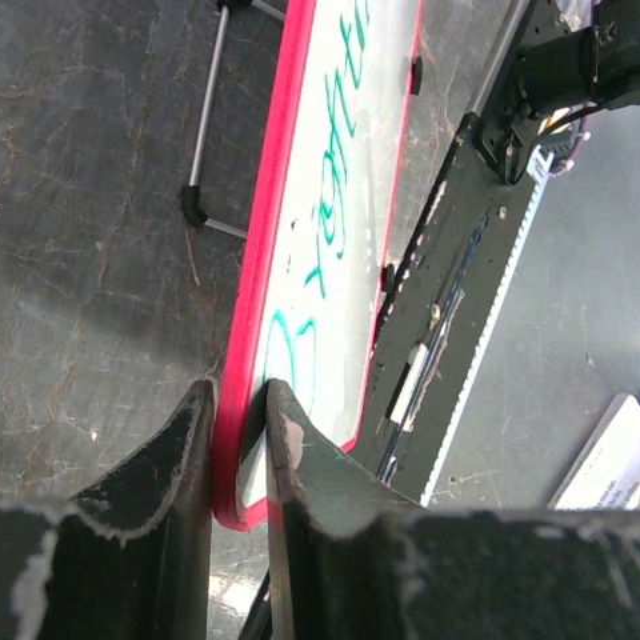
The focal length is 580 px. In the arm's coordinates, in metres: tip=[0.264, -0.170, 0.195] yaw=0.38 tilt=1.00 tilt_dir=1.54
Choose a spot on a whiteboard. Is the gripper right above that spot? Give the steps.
Whiteboard: pixel (302, 332)
Spot straight below the gripper: (55, 358)
Error right in the image ≈ 0.027 m
Error up in the image ≈ 0.015 m
Image right, in the arm's axes = (cos(yaw), sin(yaw)) = (cos(0.38), sin(0.38)) = (0.929, 0.371)
Image up, in the arm's axes = (-sin(yaw), cos(yaw)) = (-0.371, 0.929)
Move = error right * image right + error up * image up = 0.027 * (0.929, 0.371) + 0.015 * (-0.371, 0.929) = (0.020, 0.024) m
New position = tip + move = (0.264, -0.170) + (0.020, 0.024) = (0.284, -0.146) m
Distance to move = sqrt(0.020^2 + 0.024^2) = 0.031 m
Lined up (within 0.02 m)? 0.031 >= 0.02, so no
